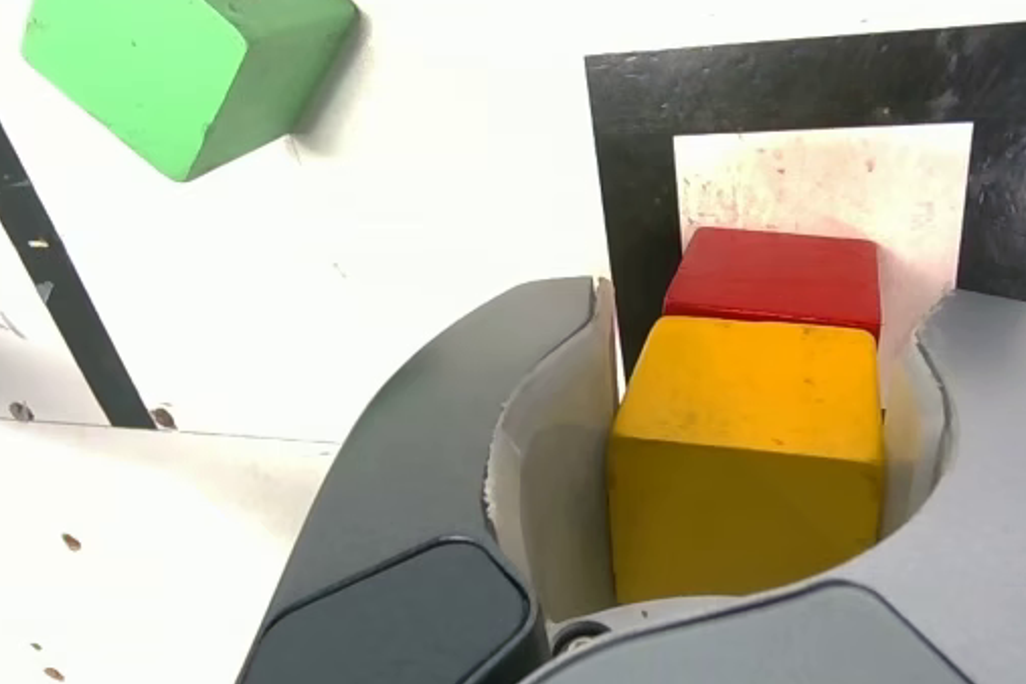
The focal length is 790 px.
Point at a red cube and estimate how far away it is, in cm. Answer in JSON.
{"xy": [778, 280], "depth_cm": 15.6}
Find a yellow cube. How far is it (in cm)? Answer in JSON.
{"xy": [747, 458], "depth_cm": 11.4}
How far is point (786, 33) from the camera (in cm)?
15.8
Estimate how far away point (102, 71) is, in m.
0.154
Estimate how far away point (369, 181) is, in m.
0.198
